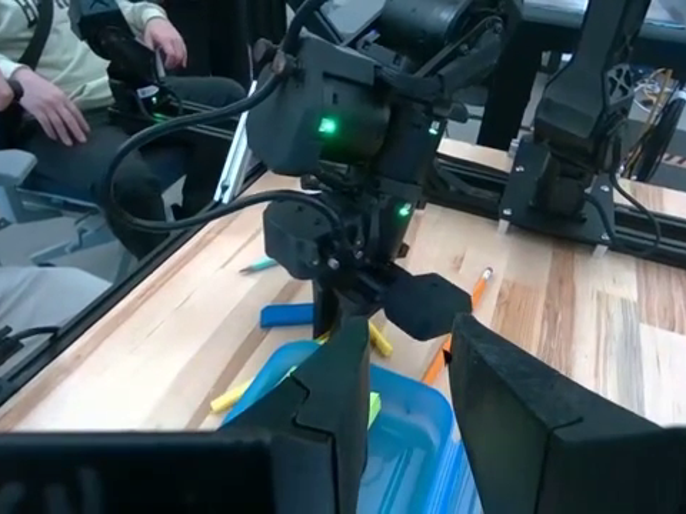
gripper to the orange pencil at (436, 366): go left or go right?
Right.
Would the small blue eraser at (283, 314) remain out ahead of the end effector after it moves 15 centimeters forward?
Yes.
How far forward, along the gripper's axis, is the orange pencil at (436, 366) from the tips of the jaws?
About 24.1 centimeters.
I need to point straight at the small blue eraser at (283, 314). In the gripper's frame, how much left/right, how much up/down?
Left by 8.4 centimeters, then down by 14.0 centimeters.
